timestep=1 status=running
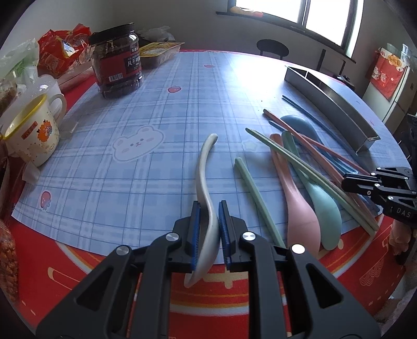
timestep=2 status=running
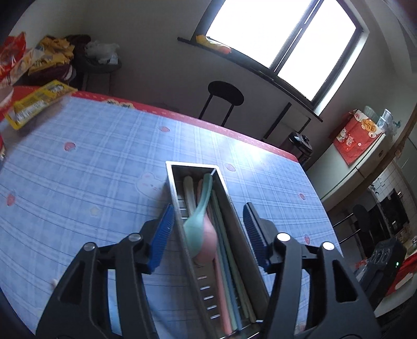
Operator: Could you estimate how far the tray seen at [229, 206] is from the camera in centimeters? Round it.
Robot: 24 cm
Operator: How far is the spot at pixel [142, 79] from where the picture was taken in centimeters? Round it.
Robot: 93 cm
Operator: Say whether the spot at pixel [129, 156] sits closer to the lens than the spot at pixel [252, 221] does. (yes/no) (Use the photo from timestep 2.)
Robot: No
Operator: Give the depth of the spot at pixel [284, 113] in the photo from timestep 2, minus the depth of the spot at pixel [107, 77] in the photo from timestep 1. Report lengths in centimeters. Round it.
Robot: 107 cm
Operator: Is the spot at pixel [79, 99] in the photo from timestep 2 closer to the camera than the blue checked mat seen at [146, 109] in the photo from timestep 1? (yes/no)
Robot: No
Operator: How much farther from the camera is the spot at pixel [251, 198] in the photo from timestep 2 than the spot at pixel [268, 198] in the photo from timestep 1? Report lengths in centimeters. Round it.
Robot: 19 cm
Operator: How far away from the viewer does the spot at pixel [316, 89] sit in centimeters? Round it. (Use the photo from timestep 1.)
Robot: 26 cm
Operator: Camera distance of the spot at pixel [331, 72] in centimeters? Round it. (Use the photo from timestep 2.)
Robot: 110 cm
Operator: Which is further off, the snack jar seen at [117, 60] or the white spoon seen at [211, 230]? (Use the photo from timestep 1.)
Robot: The snack jar
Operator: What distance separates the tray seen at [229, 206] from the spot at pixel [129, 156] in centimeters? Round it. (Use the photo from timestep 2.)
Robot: 20 cm
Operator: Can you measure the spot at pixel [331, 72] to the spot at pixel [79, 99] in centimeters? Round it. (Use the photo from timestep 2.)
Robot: 200 cm
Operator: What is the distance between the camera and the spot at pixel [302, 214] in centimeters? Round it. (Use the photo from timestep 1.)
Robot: 12 cm
